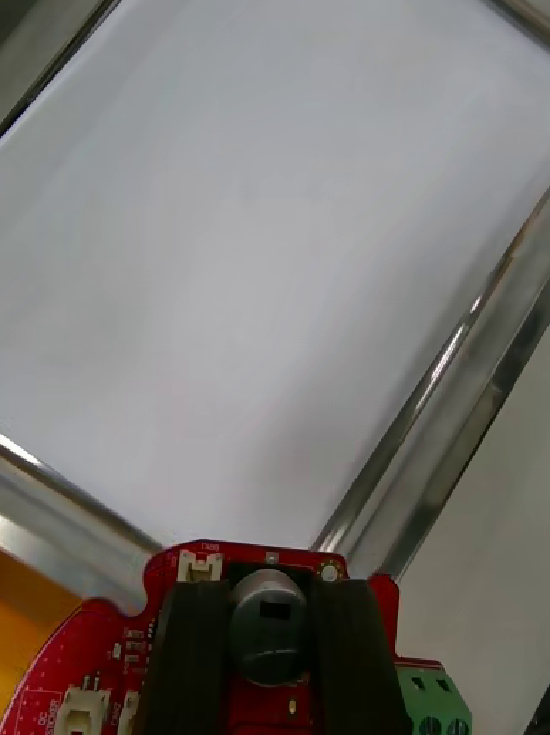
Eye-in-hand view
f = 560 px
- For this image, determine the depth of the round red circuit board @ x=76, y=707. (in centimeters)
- about 10.3 centimeters
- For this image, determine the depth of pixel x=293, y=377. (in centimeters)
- about 25.1 centimeters
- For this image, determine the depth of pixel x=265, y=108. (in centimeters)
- about 25.0 centimeters
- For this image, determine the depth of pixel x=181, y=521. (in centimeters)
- about 24.4 centimeters
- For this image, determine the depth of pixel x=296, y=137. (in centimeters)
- about 25.2 centimeters
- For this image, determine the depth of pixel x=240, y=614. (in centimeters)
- about 9.8 centimeters
